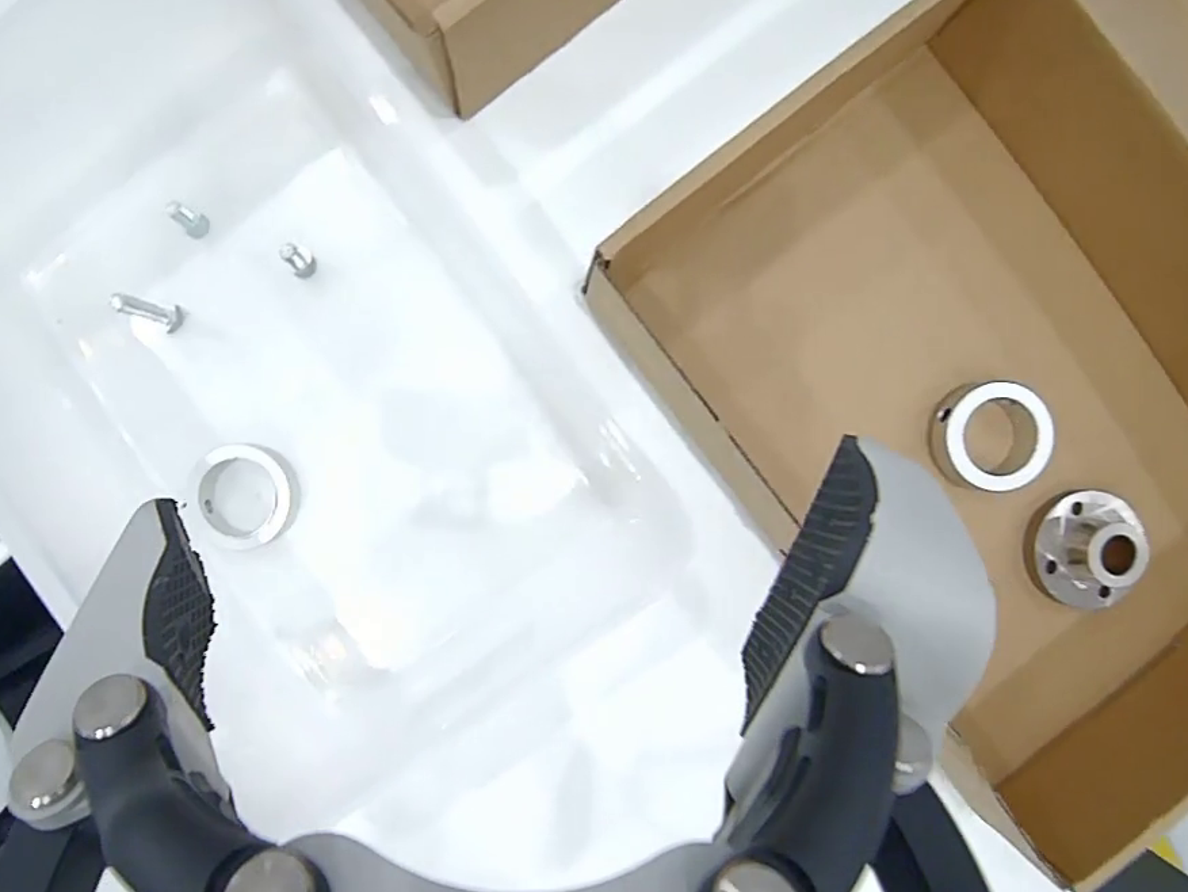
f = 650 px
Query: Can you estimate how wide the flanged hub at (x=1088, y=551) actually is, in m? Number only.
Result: 0.051
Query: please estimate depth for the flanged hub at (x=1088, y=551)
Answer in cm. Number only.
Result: 27.7
